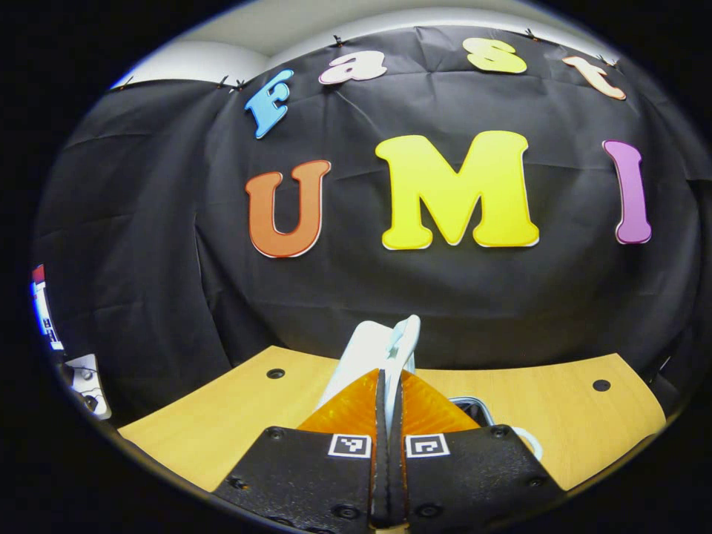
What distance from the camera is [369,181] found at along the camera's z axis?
19.93 inches

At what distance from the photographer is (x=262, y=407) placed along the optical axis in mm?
409

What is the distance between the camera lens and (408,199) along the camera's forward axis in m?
0.47

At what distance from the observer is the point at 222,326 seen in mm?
784

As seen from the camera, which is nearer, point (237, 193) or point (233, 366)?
point (237, 193)

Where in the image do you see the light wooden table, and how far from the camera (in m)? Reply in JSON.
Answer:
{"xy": [232, 415], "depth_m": 0.367}

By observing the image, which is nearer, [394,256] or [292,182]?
[394,256]

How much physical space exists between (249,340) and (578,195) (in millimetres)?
1083

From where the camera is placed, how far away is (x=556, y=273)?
0.36 meters

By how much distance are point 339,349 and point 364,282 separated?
0.23 meters

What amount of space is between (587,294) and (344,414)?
1.819 feet

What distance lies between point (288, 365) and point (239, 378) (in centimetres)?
15.4

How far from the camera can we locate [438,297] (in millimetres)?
473

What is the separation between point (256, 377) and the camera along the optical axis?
1.755 feet

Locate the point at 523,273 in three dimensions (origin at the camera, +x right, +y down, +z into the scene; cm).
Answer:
(33.2, 1.3, 39.0)

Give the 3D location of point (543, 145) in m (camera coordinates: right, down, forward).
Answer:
(0.383, -0.305, 0.324)

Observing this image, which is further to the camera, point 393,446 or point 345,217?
point 345,217

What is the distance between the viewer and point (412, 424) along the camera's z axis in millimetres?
74
